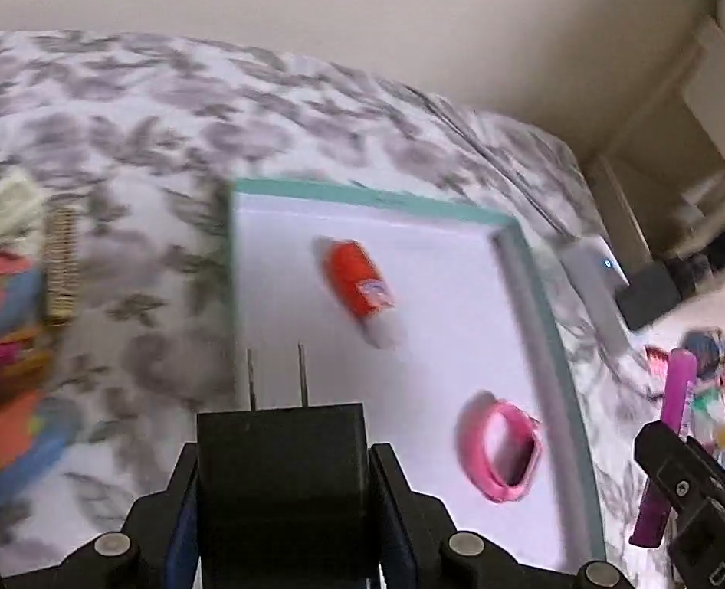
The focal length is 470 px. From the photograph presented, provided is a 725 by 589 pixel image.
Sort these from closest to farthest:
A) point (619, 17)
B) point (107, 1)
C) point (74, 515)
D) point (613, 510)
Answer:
point (74, 515)
point (613, 510)
point (107, 1)
point (619, 17)

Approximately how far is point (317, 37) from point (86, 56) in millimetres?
235

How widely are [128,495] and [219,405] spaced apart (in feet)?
0.232

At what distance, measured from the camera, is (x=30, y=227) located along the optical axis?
0.778 feet

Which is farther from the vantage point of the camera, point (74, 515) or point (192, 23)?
point (192, 23)

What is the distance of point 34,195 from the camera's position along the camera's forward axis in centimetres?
24.0

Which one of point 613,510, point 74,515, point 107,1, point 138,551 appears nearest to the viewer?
point 138,551

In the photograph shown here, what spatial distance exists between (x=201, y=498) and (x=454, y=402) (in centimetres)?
23.0

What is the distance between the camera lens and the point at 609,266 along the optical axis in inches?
15.97

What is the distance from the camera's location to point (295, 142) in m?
0.373

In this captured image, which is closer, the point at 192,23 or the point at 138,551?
the point at 138,551

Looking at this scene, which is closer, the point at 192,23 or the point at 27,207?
the point at 27,207

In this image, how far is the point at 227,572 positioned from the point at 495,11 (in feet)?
1.792

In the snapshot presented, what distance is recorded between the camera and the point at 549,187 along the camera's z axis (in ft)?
1.610

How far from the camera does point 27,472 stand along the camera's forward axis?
0.568ft

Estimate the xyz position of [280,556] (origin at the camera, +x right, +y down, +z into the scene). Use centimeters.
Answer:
(-1.6, 5.7, 9.0)

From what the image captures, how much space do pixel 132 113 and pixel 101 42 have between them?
135mm

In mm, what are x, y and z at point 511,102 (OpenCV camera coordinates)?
(195, -243, 543)

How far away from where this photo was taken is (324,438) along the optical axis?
0.103 meters

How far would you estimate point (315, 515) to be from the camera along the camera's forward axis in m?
0.094

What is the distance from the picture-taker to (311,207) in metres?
0.328

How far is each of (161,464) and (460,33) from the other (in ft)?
1.648

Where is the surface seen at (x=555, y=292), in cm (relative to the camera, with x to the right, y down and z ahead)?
(17.4, -0.5, 40.1)
